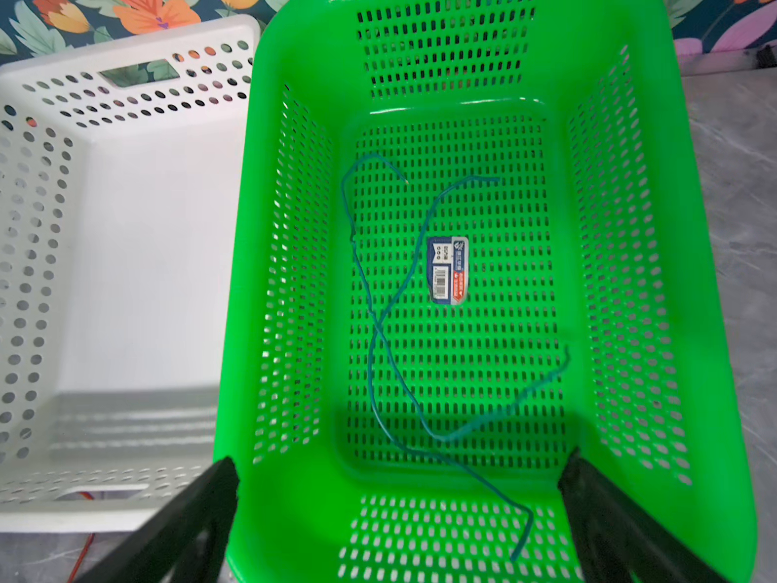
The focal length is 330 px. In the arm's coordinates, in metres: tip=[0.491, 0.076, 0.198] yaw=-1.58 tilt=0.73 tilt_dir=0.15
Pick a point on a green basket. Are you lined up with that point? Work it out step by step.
Green basket: at (532, 93)
Where the gripper would land if it went straight down: (425, 418)
Error right in the image ≈ 0.098 m
Error up in the image ≈ 0.249 m
Image right, in the arm's axes = (cos(yaw), sin(yaw)) = (cos(-1.58), sin(-1.58)) = (-0.009, -1.000)
Image up, in the arm's axes = (-sin(yaw), cos(yaw)) = (1.000, -0.009)
Move = error right · image right + error up · image up = 0.098 · (-0.009, -1.000) + 0.249 · (1.000, -0.009) = (0.248, -0.100) m
Target = tip + move = (0.491, 0.076) + (0.248, -0.100) = (0.739, -0.024) m
Distance to move = √(0.248² + (-0.100)²) = 0.267 m
Lined up (within 0.02 m)? 0.267 ≥ 0.02, so no
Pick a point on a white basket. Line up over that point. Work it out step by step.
White basket: at (72, 394)
Where the gripper would land if it went straight down: (425, 418)
Error right in the image ≈ -0.332 m
Error up in the image ≈ 0.014 m
Image right, in the arm's axes = (cos(yaw), sin(yaw)) = (cos(-1.58), sin(-1.58)) = (-0.009, -1.000)
Image up, in the arm's axes = (-sin(yaw), cos(yaw)) = (1.000, -0.009)
Move = error right · image right + error up · image up = -0.332 · (-0.009, -1.000) + 0.014 · (1.000, -0.009) = (0.017, 0.332) m
Target = tip + move = (0.491, 0.076) + (0.017, 0.332) = (0.508, 0.408) m
Distance to move = √(0.017² + 0.332²) = 0.332 m
Lined up before moving (within 0.02 m)? 0.332 ≥ 0.02, so no
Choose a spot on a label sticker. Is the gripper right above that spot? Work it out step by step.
Label sticker: at (447, 250)
Where the gripper would land if it went straight down: (425, 418)
Error right in the image ≈ 0.022 m
Error up in the image ≈ 0.127 m
Image right, in the arm's axes = (cos(yaw), sin(yaw)) = (cos(-1.58), sin(-1.58)) = (-0.009, -1.000)
Image up, in the arm's axes = (-sin(yaw), cos(yaw)) = (1.000, -0.009)
Move = error right · image right + error up · image up = 0.022 · (-0.009, -1.000) + 0.127 · (1.000, -0.009) = (0.127, -0.023) m
Target = tip + move = (0.491, 0.076) + (0.127, -0.023) = (0.618, 0.053) m
Distance to move = √(0.127² + (-0.023)²) = 0.129 m
Lined up (within 0.02 m)? 0.129 ≥ 0.02, so no
